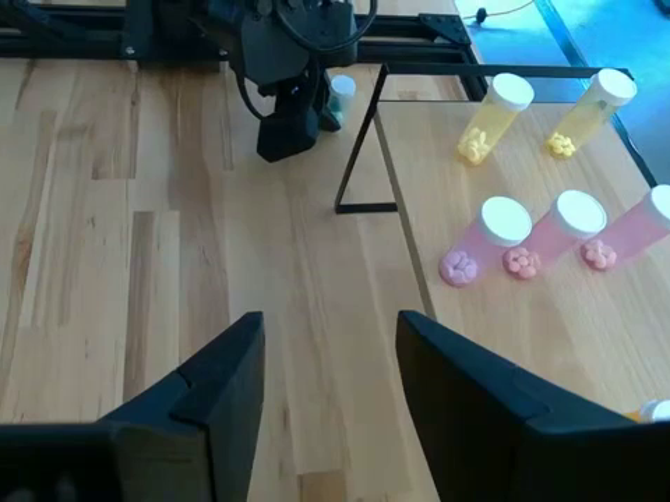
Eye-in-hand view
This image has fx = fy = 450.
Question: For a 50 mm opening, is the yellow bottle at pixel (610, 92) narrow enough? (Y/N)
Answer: Y

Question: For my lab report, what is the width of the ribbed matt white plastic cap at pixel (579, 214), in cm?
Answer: roughly 2.6 cm

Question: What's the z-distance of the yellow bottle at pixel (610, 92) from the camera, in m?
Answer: Somewhere near 0.292 m.

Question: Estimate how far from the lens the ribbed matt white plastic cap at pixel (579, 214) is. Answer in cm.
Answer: Estimated at 23.2 cm.

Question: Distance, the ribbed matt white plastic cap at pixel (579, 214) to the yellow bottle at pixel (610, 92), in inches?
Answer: approx 4.7 in

